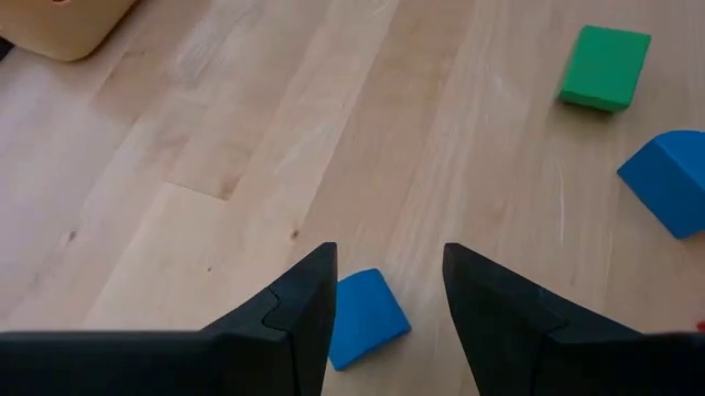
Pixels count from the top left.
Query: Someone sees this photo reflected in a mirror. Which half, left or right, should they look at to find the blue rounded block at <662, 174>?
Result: Left.
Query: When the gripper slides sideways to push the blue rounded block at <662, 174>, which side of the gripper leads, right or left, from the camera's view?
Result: Right.
